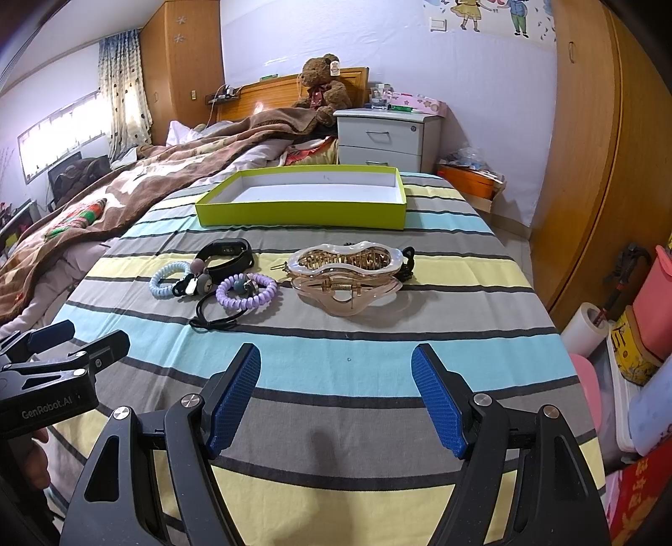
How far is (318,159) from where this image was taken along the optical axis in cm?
103.6

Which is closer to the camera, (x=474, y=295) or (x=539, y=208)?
(x=474, y=295)

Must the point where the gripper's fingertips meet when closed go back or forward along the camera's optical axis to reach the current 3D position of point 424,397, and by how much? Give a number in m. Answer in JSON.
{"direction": "back", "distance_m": 0.032}

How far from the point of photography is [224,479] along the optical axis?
0.339 ft

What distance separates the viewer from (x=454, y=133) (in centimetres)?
110.7

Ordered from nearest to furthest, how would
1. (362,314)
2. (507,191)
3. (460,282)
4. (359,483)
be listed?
(359,483), (362,314), (460,282), (507,191)

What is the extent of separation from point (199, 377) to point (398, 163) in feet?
3.437

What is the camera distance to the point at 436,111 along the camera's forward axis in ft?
3.158

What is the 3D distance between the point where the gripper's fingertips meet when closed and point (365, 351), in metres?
0.047

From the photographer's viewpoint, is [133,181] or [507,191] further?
[507,191]

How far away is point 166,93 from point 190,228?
220.8 centimetres

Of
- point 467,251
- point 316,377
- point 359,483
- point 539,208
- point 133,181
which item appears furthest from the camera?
point 539,208

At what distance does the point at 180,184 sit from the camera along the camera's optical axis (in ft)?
2.159

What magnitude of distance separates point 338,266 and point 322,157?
101.5cm

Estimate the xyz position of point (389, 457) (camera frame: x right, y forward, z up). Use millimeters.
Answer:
(30, 115, -95)

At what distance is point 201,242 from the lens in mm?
293

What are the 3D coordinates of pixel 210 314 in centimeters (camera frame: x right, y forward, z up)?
(-10.4, 19.9, -2.7)

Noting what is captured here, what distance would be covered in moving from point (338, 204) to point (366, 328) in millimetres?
151

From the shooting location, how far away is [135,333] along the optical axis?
0.597 feet

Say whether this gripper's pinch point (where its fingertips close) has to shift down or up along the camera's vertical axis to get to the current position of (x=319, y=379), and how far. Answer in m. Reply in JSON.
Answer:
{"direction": "down", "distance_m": 0.025}

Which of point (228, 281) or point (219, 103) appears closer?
point (228, 281)

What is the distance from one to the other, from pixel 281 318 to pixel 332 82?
4.337 feet

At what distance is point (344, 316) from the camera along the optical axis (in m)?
0.195

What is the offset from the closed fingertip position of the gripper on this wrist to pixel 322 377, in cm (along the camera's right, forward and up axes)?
(-0.8, 2.7, -2.4)

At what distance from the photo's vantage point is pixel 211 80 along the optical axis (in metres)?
1.558

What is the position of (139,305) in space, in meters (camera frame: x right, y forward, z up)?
(-0.200, 0.210, -0.024)

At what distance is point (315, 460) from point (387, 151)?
3.536ft
